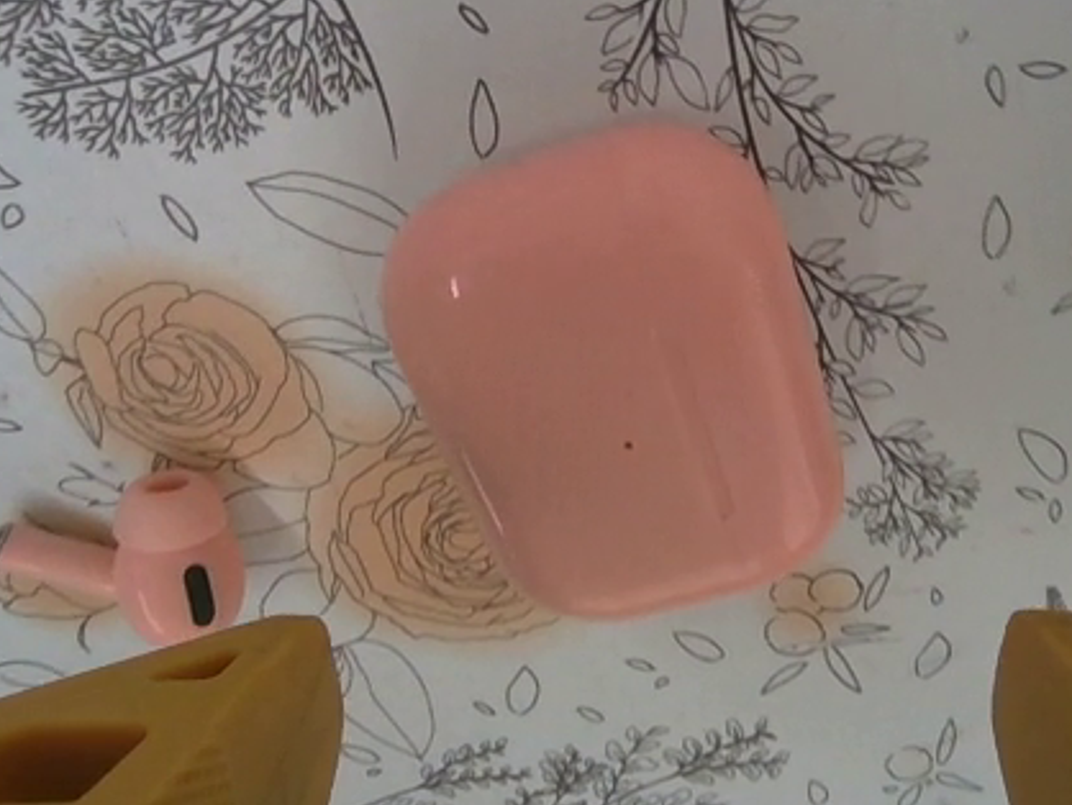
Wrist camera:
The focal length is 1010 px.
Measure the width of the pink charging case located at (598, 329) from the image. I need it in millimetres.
44 mm
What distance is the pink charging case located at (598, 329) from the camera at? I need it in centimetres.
10.8 cm
